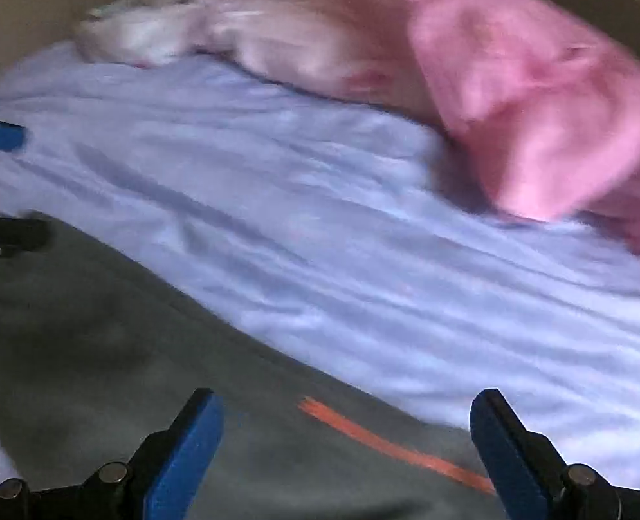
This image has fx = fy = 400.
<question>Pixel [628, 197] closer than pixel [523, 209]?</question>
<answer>No.</answer>
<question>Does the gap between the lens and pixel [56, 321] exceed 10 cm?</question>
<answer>Yes.</answer>
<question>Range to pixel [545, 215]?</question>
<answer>39.0 cm, roughly.</answer>
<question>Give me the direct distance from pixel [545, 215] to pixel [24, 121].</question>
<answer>Best guess: 73.4 cm.</answer>
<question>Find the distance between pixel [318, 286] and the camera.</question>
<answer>It's roughly 34.1 cm from the lens.</answer>
